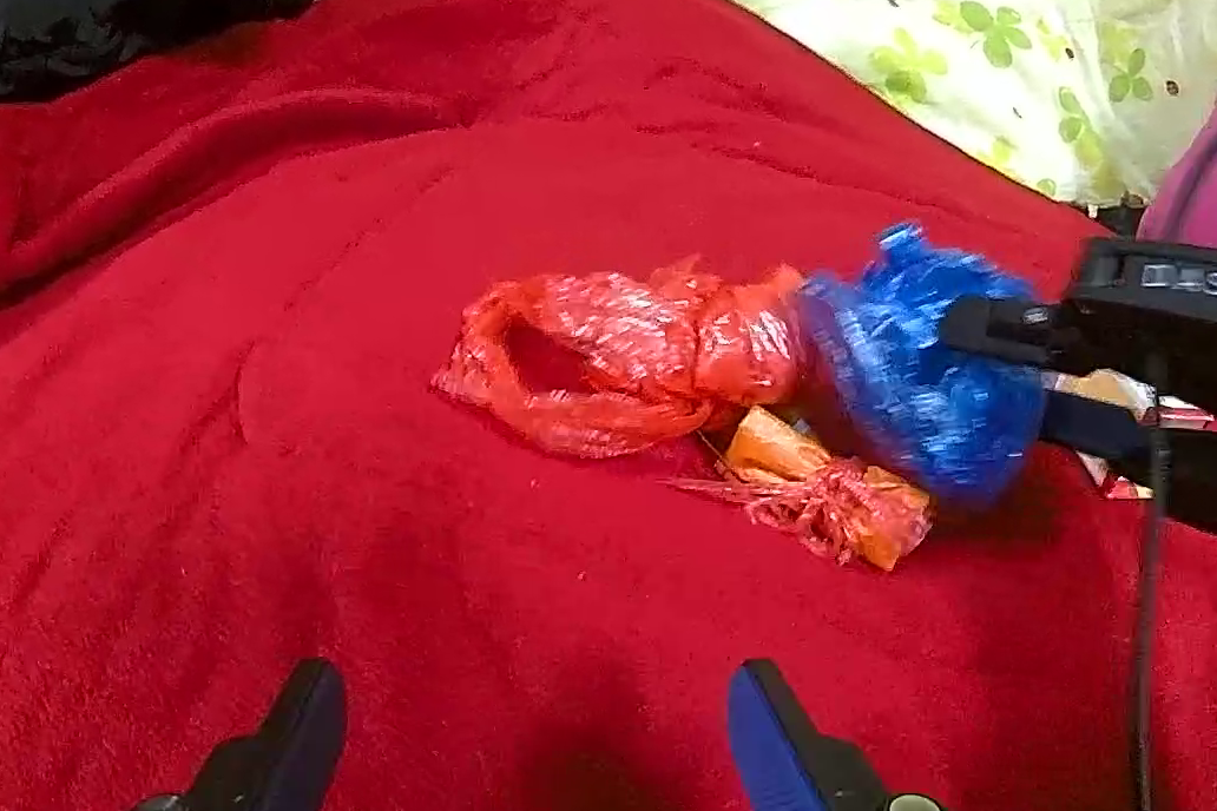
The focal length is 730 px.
length estimate for the red plastic bag at pixel (673,349) - 5 in
the red plastic bag at pixel (673,349) breadth - 2 in
3D distance between the red plastic bag at pixel (673,349) and the red fleece blanket at pixel (71,428) - 8 in
the blue plastic bag at pixel (948,417) camera distance - 8 in
